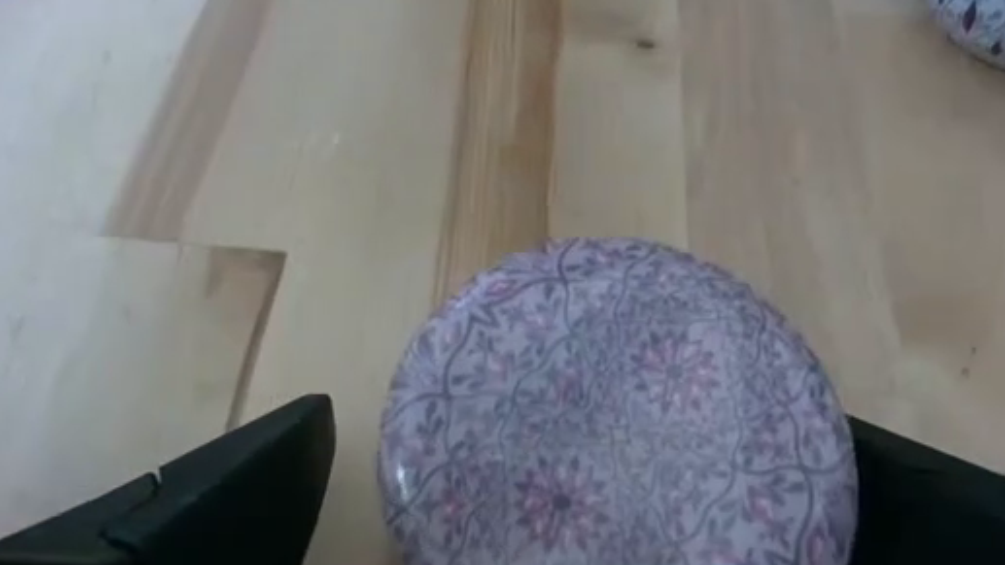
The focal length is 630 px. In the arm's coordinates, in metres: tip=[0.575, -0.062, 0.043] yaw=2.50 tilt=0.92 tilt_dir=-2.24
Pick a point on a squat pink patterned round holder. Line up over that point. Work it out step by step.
Squat pink patterned round holder: pixel (621, 453)
Spot straight below the gripper: (556, 423)
Error right in the image: about 0.004 m
Error up in the image: about -0.016 m
Image right, in the arm's axes = (cos(yaw), sin(yaw)) = (cos(2.50), sin(2.50)) = (-0.801, 0.598)
Image up, in the arm's axes = (-sin(yaw), cos(yaw)) = (-0.598, -0.801)
Move = error right * image right + error up * image up = 0.004 * (-0.801, 0.598) + (-0.016) * (-0.598, -0.801) = (0.006, 0.015) m
Target = tip + move = (0.575, -0.062) + (0.006, 0.015) = (0.581, -0.047) m
Length of the move = sqrt(0.006^2 + 0.015^2) = 0.016 m
Lined up to begin with (within 0.02 m)? 0.016 < 0.02, so yes
